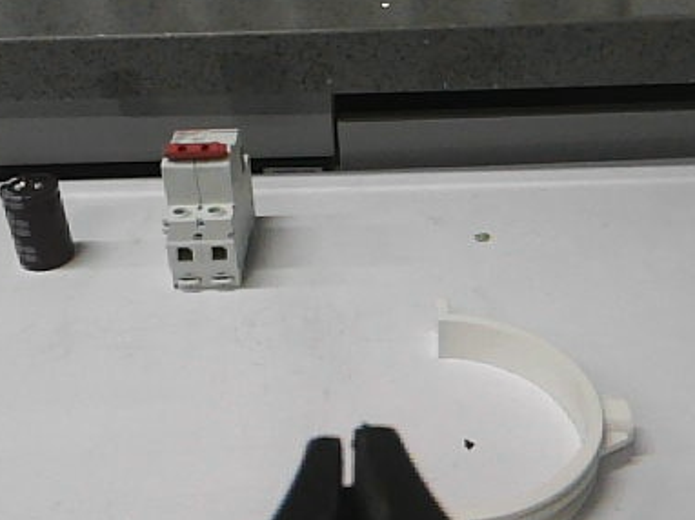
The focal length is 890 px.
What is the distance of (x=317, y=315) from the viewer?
0.446 metres

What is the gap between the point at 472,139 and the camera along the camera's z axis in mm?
582

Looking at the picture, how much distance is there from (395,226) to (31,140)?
24.5 centimetres

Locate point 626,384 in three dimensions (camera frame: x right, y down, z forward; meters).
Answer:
(0.122, 0.054, 0.392)

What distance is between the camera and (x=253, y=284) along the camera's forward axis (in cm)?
47.3

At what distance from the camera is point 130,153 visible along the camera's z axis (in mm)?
586

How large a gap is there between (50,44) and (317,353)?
0.259 m

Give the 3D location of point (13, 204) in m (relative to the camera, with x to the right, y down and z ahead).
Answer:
(-0.176, -0.029, 0.474)

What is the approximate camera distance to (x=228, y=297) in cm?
46.4

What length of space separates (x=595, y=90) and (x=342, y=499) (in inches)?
20.60

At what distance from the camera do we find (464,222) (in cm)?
52.0

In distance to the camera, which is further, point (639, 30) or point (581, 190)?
point (581, 190)

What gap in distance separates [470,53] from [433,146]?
77mm

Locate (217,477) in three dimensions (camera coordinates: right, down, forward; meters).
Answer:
(-0.051, 0.086, 0.355)

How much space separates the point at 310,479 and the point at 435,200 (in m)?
0.453

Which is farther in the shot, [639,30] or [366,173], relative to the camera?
[366,173]

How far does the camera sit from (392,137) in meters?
0.583

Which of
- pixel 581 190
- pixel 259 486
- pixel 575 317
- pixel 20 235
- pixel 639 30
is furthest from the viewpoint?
pixel 581 190

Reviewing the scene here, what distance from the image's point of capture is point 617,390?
39.0cm

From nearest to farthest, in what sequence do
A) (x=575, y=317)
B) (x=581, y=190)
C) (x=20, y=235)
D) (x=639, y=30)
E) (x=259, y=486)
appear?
(x=259, y=486), (x=575, y=317), (x=20, y=235), (x=639, y=30), (x=581, y=190)

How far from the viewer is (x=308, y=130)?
1.907 feet

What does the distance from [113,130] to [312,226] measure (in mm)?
153

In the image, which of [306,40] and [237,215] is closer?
[237,215]
